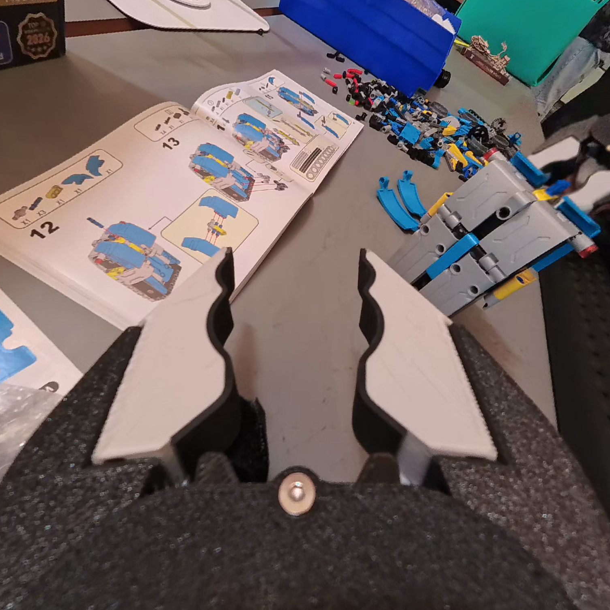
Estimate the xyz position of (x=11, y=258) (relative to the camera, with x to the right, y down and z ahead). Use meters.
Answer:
(-0.142, -0.023, 0.155)

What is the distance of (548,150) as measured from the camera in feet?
1.122

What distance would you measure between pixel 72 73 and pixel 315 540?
337 mm

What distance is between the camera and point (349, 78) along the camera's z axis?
465 millimetres

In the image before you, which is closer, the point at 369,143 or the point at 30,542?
the point at 30,542

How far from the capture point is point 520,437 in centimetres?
6.6

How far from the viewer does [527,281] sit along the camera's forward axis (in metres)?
0.187

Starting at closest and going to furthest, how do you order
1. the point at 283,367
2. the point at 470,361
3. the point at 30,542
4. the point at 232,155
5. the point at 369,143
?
the point at 30,542
the point at 470,361
the point at 283,367
the point at 232,155
the point at 369,143

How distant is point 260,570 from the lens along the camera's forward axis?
1.82 inches

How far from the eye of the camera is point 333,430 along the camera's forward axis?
0.180 meters

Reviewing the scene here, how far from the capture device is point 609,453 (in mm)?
230

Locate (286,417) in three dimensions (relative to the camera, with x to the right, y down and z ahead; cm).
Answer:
(-1.0, 5.7, 17.4)

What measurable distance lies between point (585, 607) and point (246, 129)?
12.17 inches

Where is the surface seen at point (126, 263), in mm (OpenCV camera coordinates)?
(-97, -23, 174)

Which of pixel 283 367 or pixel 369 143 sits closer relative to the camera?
pixel 283 367

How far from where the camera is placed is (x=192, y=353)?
83 mm

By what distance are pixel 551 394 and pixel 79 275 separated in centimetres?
34.2

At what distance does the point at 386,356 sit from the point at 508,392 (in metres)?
0.027

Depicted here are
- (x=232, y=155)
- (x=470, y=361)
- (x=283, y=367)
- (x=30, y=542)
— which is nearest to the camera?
(x=30, y=542)

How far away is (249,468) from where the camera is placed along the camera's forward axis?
6.03 inches

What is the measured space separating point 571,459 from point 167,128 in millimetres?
262

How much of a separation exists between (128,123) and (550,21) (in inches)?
59.54
